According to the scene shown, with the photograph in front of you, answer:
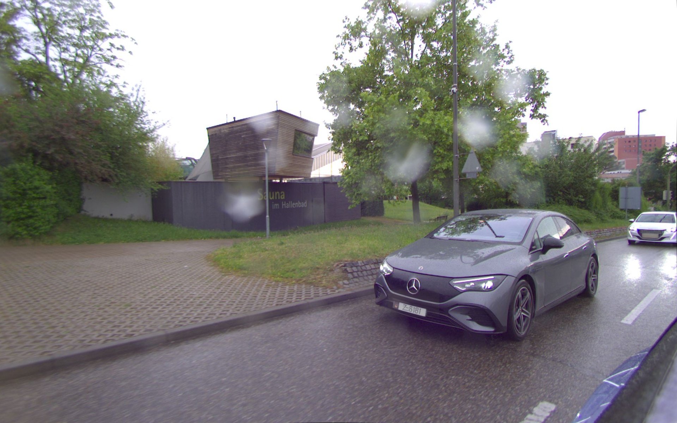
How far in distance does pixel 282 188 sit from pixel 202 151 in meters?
6.20

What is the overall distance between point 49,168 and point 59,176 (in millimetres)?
452

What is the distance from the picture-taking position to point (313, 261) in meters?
7.26

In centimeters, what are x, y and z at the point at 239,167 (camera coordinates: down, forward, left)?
(-250, 2280, 616)

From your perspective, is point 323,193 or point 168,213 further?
point 323,193

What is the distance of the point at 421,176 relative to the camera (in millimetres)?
25194

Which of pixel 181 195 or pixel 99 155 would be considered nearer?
pixel 99 155

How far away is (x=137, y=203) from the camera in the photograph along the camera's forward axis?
19.5m

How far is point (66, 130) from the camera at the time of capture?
12.7 meters

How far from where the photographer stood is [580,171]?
20.9 meters

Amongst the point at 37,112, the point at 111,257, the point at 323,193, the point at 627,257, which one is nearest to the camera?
the point at 111,257

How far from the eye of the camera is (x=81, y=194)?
17.0 m

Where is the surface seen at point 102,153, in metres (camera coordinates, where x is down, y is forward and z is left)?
(-2.41, 16.35, 10.81)

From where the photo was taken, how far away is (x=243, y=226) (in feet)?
72.9

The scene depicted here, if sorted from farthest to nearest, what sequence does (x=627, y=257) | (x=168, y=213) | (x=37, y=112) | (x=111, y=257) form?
(x=168, y=213)
(x=37, y=112)
(x=627, y=257)
(x=111, y=257)

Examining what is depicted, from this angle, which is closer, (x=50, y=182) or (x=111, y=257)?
(x=111, y=257)

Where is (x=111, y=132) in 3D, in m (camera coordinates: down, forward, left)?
(-3.45, 16.73, 10.64)

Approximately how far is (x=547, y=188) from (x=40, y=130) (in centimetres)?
2580

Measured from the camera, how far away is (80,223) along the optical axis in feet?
49.9

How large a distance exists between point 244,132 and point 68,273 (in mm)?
16320

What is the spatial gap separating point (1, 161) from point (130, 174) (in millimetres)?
6017

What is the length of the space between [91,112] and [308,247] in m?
11.5

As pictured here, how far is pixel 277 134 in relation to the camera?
20.4 m
